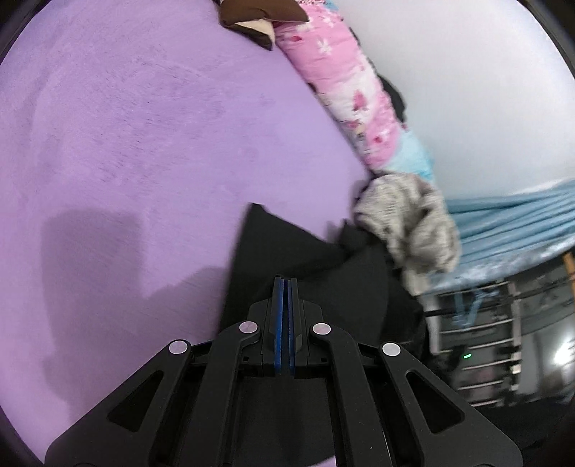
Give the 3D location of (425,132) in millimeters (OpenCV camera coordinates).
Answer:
(733, -533, 886)

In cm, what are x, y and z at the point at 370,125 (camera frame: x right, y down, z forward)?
(26.4, -33.2, 57.9)

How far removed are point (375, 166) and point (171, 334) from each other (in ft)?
2.435

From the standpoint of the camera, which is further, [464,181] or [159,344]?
[464,181]

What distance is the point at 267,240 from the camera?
0.243 metres

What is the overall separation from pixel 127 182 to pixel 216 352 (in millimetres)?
151

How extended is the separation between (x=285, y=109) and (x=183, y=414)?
0.423 m

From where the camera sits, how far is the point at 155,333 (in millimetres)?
138

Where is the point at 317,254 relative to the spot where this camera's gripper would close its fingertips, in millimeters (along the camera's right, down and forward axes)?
(43, -11, 149)

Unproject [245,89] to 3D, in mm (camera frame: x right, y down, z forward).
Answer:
(-57, -223, 282)

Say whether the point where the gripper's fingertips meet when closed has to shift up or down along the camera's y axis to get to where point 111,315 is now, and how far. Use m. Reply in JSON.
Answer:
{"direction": "down", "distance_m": 0.021}

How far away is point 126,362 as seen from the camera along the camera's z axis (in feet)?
0.364

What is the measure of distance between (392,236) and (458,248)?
0.555 feet

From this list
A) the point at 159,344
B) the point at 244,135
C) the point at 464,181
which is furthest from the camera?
the point at 464,181

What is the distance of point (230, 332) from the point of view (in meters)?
0.074

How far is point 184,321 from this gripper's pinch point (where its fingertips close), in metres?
0.094

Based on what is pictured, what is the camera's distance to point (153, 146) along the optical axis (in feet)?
0.537

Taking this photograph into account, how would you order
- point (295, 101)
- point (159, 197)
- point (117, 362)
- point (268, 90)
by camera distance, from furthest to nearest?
1. point (295, 101)
2. point (268, 90)
3. point (159, 197)
4. point (117, 362)

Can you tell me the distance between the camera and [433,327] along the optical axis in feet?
3.536

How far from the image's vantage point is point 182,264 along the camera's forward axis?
172 millimetres

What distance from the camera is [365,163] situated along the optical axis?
2.238 feet

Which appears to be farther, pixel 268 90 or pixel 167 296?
pixel 268 90

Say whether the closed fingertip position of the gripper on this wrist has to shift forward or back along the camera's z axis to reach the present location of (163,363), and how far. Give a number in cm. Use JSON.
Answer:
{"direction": "back", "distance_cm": 7.5}

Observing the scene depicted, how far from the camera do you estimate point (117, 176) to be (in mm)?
134

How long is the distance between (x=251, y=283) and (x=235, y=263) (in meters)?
0.025
